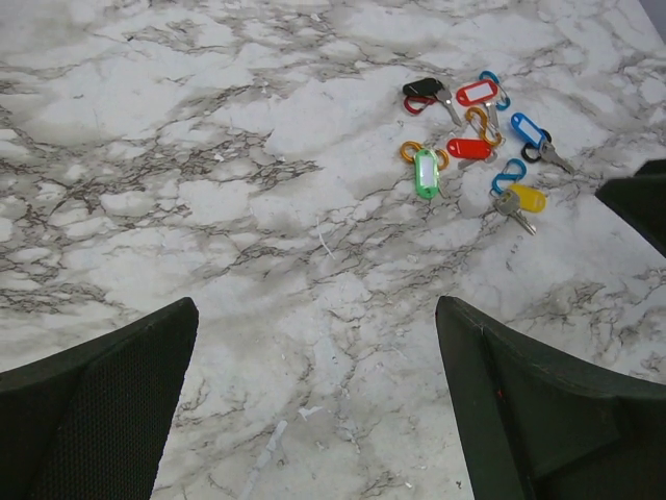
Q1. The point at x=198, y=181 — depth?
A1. Approximately 13.5in

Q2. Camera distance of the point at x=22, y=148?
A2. Approximately 12.5in

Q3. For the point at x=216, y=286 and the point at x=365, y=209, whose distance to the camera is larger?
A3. The point at x=365, y=209

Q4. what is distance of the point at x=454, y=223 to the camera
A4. Approximately 15.4in

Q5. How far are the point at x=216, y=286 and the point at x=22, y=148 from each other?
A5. Approximately 7.4in

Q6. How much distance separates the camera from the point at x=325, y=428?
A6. Approximately 11.9in

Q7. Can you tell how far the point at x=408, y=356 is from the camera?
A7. Approximately 13.2in

